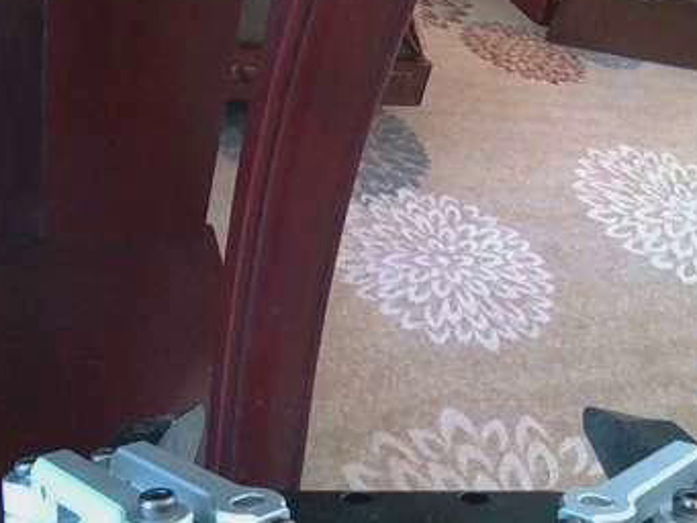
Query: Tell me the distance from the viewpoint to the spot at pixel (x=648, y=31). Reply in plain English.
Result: Along the camera's viewing axis, the spot at pixel (x=648, y=31) is 1.926 metres out.
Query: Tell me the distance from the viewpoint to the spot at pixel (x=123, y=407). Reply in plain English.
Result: Along the camera's viewing axis, the spot at pixel (x=123, y=407) is 0.725 metres out.
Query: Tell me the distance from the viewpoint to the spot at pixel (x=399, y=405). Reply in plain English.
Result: Along the camera's viewing axis, the spot at pixel (x=399, y=405) is 0.905 metres out.
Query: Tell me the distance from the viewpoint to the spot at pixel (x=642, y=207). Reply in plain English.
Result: Along the camera's viewing axis, the spot at pixel (x=642, y=207) is 1.389 metres out.
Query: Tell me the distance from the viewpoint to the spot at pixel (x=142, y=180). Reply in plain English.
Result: Along the camera's viewing axis, the spot at pixel (x=142, y=180) is 0.858 metres out.
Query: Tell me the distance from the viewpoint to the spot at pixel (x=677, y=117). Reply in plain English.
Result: Along the camera's viewing axis, the spot at pixel (x=677, y=117) is 1.731 metres out.
